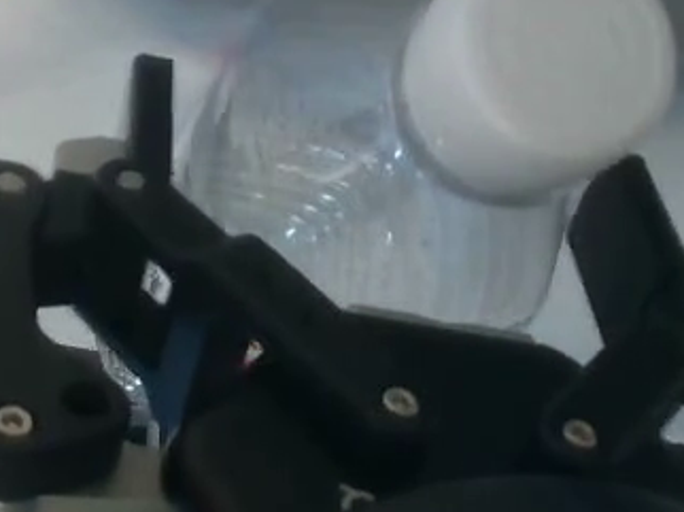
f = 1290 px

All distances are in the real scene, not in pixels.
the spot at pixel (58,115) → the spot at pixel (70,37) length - 0.054 m
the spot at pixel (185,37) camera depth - 0.263 m
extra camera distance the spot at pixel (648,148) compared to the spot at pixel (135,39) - 0.049 m
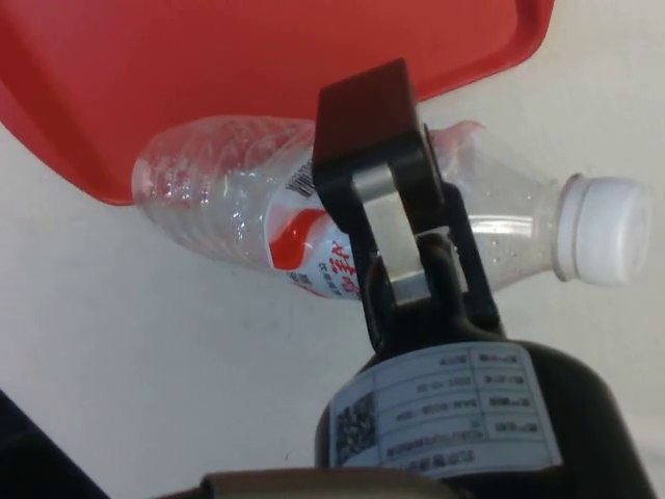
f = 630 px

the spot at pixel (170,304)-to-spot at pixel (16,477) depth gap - 0.196 m
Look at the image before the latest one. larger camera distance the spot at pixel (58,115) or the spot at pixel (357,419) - The spot at pixel (58,115)
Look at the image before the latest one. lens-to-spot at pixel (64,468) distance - 0.135 m
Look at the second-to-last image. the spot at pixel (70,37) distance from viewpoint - 0.266 m
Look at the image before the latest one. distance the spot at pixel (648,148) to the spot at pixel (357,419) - 0.196 m
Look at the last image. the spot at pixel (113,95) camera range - 0.459 m
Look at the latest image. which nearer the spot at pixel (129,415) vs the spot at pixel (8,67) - The spot at pixel (8,67)
